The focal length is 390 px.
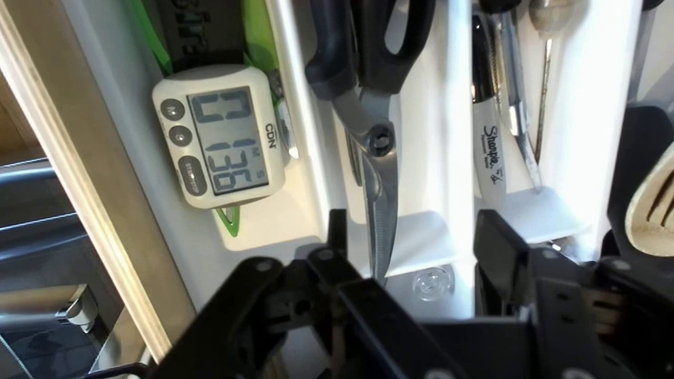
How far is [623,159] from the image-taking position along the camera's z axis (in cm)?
27.2

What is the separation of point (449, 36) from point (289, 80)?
94 millimetres

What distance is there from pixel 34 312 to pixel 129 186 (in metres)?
0.150

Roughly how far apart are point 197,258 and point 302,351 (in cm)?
14.6

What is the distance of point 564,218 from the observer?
28.3cm

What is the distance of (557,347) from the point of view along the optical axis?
0.248ft

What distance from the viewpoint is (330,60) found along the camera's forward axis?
0.635 feet

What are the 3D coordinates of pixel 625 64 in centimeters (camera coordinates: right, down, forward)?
(16.6, -7.4, 22.5)

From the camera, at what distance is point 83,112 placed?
0.565ft

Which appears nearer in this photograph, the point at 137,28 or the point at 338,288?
the point at 338,288

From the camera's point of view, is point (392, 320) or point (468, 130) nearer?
point (392, 320)

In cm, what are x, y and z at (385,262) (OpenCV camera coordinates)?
(3.1, 4.8, 26.0)

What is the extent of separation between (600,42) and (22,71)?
0.957 feet

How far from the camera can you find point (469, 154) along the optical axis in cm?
23.5

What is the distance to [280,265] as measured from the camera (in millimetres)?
118

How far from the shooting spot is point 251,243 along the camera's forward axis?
289 mm

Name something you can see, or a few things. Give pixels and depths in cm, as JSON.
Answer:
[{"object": "utensil organizer", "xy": [457, 105], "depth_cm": 22.6}, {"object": "scissors", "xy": [379, 141], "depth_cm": 22.4}]

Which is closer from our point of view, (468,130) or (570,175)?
(468,130)
